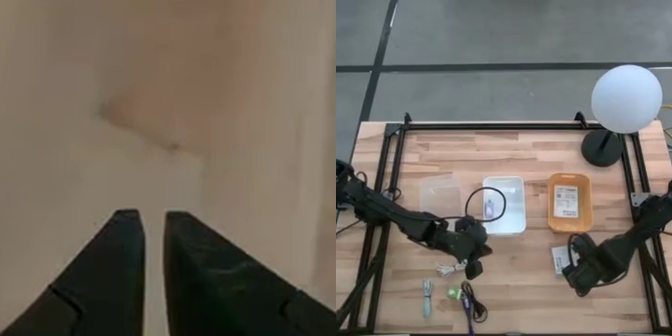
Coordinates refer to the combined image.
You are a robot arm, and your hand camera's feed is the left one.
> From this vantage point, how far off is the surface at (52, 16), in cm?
Estimated at 21.9cm.
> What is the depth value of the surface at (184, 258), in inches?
The depth is 3.4in.
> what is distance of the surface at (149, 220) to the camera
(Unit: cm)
20.8cm, roughly.
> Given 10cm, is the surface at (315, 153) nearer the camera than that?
No
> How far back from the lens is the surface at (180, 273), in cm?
That's 8.9cm.
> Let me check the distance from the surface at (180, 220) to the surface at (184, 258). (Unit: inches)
approx 0.7in
